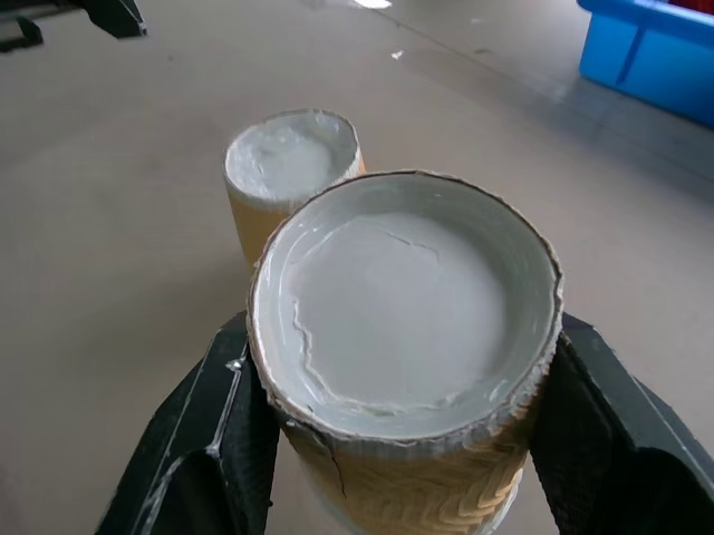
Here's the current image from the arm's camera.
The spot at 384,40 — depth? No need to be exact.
Around 367 mm
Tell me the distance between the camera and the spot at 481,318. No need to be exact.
Around 77 mm
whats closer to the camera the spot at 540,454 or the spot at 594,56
The spot at 540,454
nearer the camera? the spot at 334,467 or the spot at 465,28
The spot at 334,467
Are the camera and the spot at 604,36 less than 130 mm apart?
No
